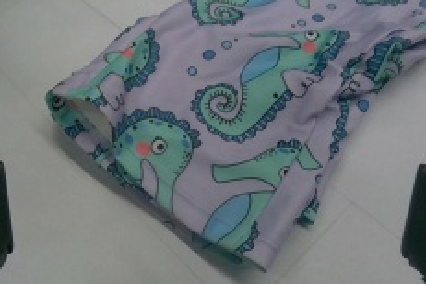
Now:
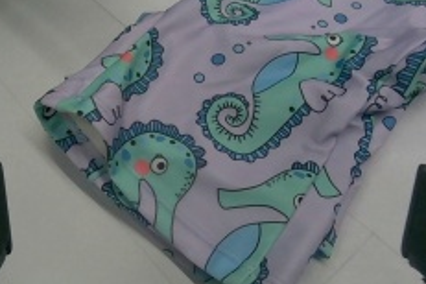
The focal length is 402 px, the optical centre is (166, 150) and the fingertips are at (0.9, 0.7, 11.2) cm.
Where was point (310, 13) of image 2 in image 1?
[290, 14]
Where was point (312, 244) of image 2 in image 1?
[297, 208]
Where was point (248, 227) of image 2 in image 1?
[239, 197]
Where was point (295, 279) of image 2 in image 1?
[283, 238]
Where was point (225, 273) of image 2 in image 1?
[220, 236]
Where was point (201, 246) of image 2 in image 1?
[199, 214]
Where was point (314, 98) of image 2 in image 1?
[295, 85]
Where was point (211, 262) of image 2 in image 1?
[207, 228]
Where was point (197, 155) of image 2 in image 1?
[193, 136]
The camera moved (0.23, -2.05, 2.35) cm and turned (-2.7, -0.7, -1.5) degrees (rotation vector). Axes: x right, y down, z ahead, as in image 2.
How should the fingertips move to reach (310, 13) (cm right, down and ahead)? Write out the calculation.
In image 1: (290, 14)
Lens distortion: small
With the camera's turn undone = (290, 14) rotated by (2.7, 0.7, 1.5) degrees = (301, -5)
Shift in y = -5 - 13 = -18 px
Pixels from centre = -5 - 150 = -155 px
Depth = (focal length × move down - pixels from centre × move ahead) / shift = (402 × (-2.05) - (-155) × 2.35) / (-18) = (-824.1 - (-364.25)) / (-18) = -459.85 / (-18) = 25.5 cm
Right of the camera = (x - centre x) × depth / focal length = (310 - 166) × 25.5 / 402 = 9.1 cm
Down from the camera = (y - centre y) × depth / focal length = (13 - 150) × 25.5 / 402 = -8.7 cm
Offset = (right, down, depth) - fingertips = (9.1, -8.7, 25.5) - (0.9, 0.7, 11.2) = (8.2, -9.4, 14.3) cm
Between the fingers? no
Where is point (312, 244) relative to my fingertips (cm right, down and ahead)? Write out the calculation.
In image 1: (297, 208)
Lens distortion: small
With the camera's turn undone = (297, 208) rotated by (2.7, 0.7, 1.5) degrees = (300, 192)
Shift in y = 192 - 244 = -52 px
Pixels from centre = 192 - 150 = 42 px
Depth = (focal length × move down - pixels from centre × move ahead) / shift = (402 × (-2.05) - 42 × 2.35) / (-52) = (-824.1 - 98.7) / (-52) = -922.8 / (-52) = 17.7 cm
Right of the camera = (x - centre x) × depth / focal length = (312 - 166) × 17.7 / 402 = 6.4 cm
Down from the camera = (y - centre y) × depth / focal length = (244 - 150) × 17.7 / 402 = 4.1 cm
Offset = (right, down, depth) - fingertips = (6.4, 4.1, 17.7) - (0.9, 0.7, 11.2) = (5.5, 3.4, 6.5) cm
Between the fingers? no
